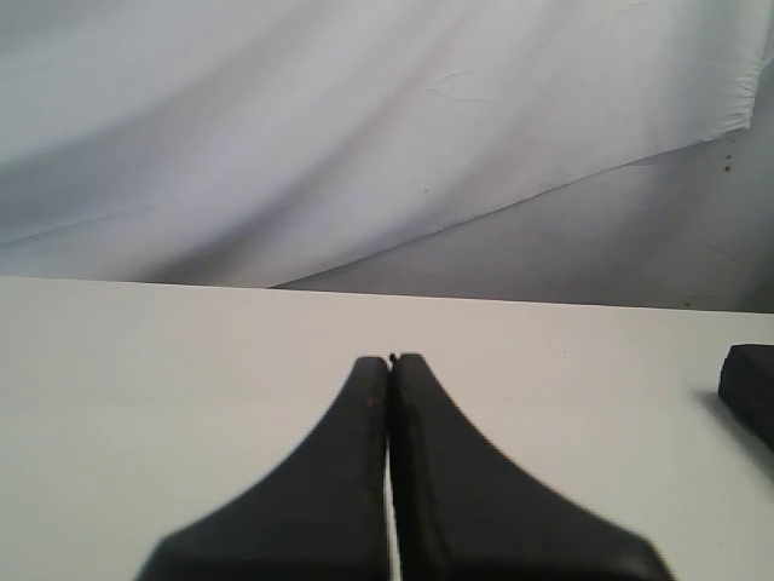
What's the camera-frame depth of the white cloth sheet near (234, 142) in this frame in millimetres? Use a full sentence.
The image puts the white cloth sheet near (234, 142) at a depth of 885 mm.
